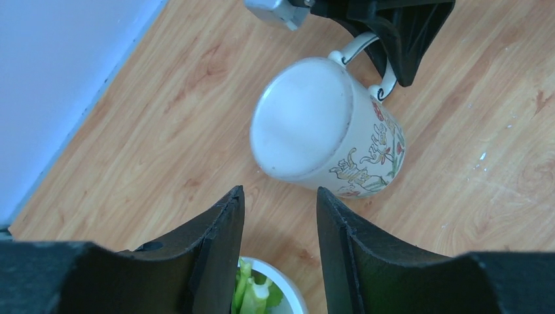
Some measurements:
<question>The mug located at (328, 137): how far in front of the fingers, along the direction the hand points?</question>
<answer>It's 5.6 cm.</answer>
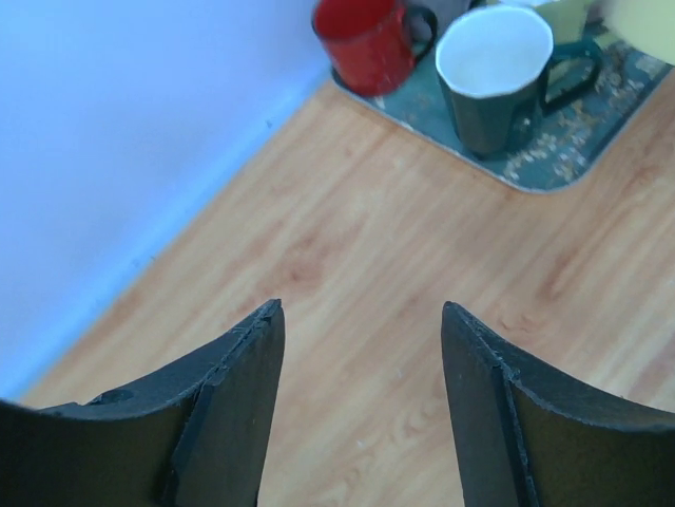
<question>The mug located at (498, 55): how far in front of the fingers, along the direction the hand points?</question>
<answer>It's 24.2 cm.</answer>
